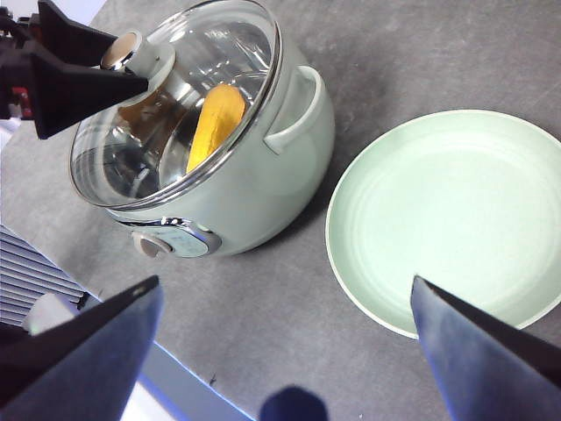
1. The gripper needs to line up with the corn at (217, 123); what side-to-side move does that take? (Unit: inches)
left: 2.8
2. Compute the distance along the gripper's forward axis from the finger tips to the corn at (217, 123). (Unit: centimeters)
29.7
